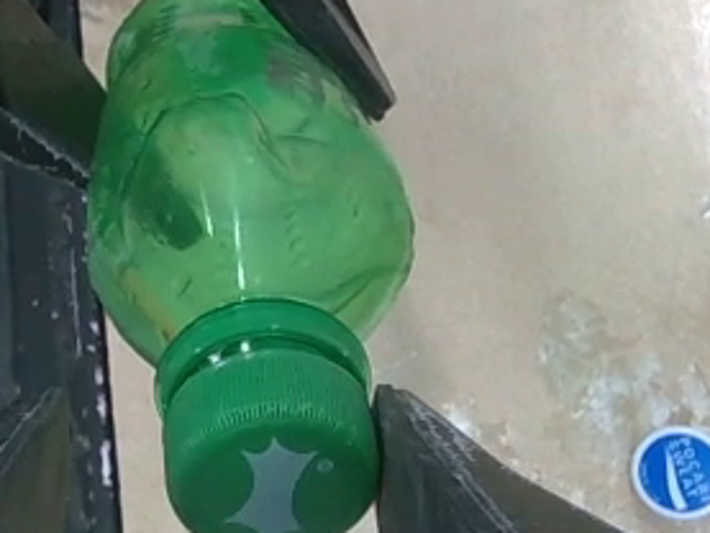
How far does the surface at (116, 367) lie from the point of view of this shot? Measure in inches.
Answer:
Approximately 16.2 inches.
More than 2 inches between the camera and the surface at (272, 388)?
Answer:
Yes.
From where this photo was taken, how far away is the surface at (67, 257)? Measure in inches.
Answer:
Approximately 16.8 inches.
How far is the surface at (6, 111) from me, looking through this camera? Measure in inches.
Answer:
Approximately 7.8 inches.
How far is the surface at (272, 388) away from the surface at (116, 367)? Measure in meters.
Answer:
Approximately 0.296 meters.
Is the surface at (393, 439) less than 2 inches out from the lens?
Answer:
No.
